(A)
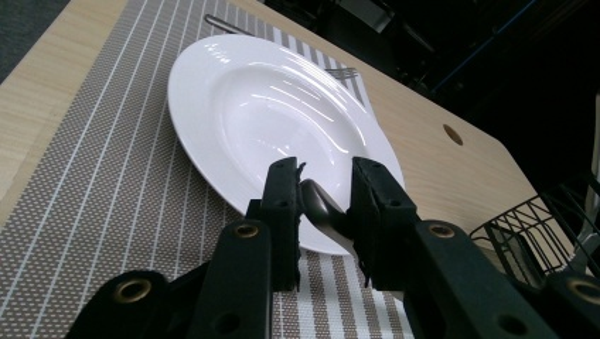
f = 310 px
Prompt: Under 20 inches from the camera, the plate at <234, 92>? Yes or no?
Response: Yes

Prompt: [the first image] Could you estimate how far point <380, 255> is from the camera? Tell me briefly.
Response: 3.1 inches or so.

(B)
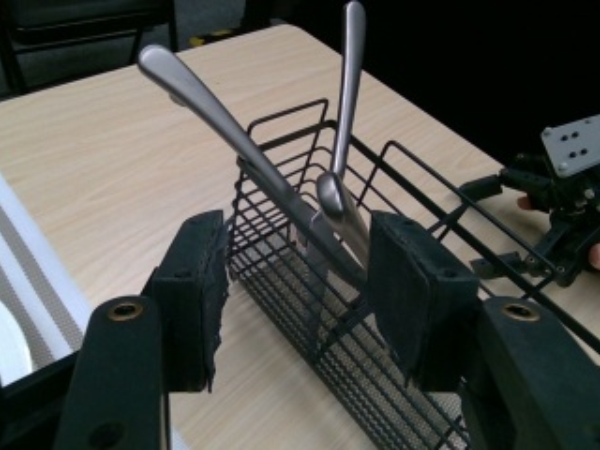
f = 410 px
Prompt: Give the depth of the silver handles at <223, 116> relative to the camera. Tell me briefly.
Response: It's about 8.3 inches away.

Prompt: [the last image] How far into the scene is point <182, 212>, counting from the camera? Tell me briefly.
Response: Depth: 14.0 inches.

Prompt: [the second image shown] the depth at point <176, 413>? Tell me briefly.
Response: Point <176, 413> sits about 10.1 inches away.

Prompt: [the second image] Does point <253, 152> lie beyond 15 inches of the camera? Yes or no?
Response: No

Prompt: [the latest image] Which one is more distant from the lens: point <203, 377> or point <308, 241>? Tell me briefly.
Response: Point <308, 241> sits farther back.

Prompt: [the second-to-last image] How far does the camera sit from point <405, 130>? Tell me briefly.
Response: 17.3 inches from the camera.

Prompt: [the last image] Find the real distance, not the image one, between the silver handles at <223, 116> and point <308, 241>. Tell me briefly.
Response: Around 3.5 inches, point to point.

